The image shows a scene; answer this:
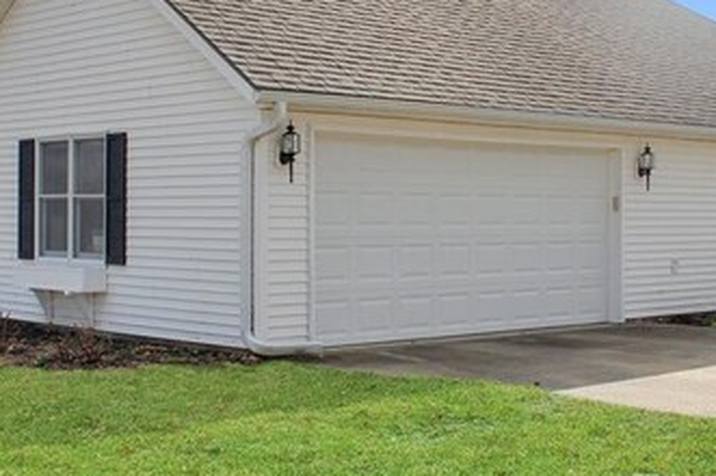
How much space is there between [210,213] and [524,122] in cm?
370

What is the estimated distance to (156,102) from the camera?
40.3ft

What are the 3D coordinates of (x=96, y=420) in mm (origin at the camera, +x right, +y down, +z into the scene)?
(-1745, 1220, 7759)

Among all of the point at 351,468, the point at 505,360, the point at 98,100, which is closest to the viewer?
the point at 351,468

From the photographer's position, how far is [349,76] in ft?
38.3

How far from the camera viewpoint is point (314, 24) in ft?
41.8

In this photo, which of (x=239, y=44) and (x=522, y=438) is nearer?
(x=522, y=438)

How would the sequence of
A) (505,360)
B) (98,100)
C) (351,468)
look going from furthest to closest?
(98,100) > (505,360) > (351,468)

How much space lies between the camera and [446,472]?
6235mm

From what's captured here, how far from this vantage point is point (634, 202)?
14448mm

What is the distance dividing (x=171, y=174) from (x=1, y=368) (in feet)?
9.11

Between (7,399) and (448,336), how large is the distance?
541 cm

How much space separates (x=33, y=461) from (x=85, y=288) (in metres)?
6.59

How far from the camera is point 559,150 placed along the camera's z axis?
13.8 metres

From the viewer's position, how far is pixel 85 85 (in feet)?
43.8

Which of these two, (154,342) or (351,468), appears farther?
(154,342)

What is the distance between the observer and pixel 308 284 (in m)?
11.4

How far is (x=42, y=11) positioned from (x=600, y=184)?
711 centimetres

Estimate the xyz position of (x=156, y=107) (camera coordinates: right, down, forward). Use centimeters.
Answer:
(-212, -138, 1228)

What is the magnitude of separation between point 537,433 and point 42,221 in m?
8.37

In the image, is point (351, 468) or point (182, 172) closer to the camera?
point (351, 468)

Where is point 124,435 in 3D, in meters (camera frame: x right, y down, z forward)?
(-1.45, 1.23, 7.23)

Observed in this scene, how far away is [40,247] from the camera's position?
13866mm
